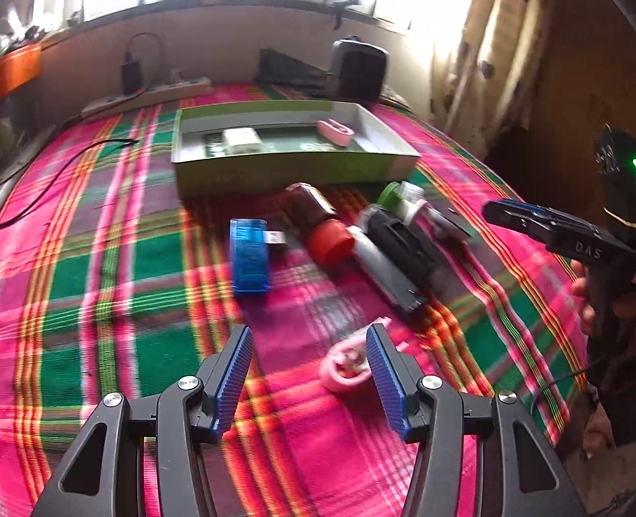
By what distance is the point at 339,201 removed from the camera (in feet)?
0.766

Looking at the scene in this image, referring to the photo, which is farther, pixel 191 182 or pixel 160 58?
pixel 160 58

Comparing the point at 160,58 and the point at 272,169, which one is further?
the point at 160,58

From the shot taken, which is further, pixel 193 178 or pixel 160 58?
pixel 160 58

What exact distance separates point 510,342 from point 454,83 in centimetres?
66.4

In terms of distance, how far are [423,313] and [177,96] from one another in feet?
1.686

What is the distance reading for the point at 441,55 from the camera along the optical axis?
508mm

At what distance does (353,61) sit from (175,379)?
20.62 inches

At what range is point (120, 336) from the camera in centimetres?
11.9

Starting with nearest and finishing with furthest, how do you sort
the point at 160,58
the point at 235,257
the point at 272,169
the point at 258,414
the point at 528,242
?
1. the point at 258,414
2. the point at 235,257
3. the point at 272,169
4. the point at 528,242
5. the point at 160,58

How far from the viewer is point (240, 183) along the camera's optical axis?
20.9cm

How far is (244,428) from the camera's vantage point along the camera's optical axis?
106 millimetres

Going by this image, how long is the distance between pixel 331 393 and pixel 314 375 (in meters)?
0.013

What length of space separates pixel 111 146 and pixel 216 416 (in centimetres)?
35.5

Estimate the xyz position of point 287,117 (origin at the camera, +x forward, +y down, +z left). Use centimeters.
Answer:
(31.8, -18.5, 3.9)

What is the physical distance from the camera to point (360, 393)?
12.8cm

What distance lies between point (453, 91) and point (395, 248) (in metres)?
0.633

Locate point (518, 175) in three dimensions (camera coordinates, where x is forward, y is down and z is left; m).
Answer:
(0.808, -0.327, -0.793)

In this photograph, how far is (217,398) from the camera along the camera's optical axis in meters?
0.068

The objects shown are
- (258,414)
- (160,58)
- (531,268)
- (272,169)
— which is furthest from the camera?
(160,58)

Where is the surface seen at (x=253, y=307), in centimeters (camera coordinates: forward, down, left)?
(15.1, 2.8, 3.7)

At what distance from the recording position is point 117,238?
0.162 meters

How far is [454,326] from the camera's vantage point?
0.540ft
